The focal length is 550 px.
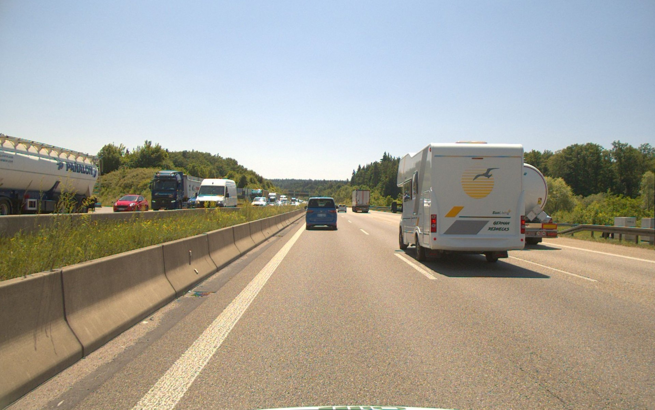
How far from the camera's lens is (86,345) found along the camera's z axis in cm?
549

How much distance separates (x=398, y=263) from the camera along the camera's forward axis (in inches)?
556

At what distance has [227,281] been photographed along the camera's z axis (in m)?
10.7

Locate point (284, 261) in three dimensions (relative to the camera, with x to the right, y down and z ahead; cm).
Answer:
(-124, 147, 1414)

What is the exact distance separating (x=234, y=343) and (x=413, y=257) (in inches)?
407

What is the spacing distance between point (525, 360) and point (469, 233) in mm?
6757

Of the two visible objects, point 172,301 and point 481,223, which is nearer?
point 172,301

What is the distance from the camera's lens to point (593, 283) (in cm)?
1082

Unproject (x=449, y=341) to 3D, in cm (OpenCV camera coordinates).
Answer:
(129, 147, 609)

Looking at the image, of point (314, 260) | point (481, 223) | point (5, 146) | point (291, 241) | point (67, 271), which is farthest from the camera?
point (5, 146)

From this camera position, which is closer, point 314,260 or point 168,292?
point 168,292

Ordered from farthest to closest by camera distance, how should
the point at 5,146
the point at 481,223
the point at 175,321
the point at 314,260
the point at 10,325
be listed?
the point at 5,146
the point at 314,260
the point at 481,223
the point at 175,321
the point at 10,325

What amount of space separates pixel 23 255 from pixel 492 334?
5.24 meters

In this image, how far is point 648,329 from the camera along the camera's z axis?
681cm

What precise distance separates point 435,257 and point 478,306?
18.8 ft

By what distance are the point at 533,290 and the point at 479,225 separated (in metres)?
2.52

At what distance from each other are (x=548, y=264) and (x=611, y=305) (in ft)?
20.1

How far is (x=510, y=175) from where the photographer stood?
1215cm

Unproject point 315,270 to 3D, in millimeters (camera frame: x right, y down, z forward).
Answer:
(-397, 1476, 12495)

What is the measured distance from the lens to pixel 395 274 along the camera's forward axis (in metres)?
11.9

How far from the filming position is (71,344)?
5.23 meters

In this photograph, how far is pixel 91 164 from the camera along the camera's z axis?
3373cm
